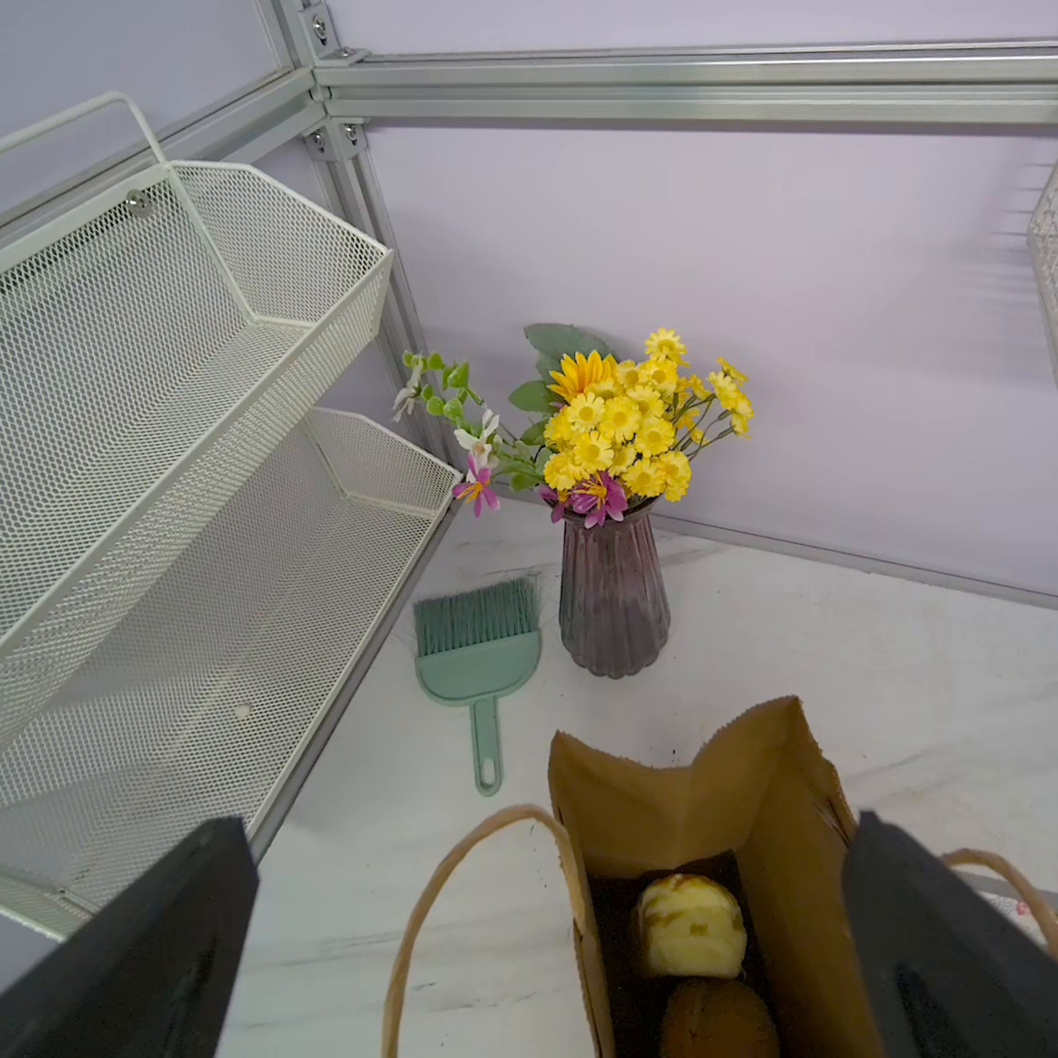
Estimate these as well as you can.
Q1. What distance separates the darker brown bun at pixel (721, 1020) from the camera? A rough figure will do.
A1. 13 inches

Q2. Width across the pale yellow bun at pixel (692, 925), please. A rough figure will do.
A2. 3 inches

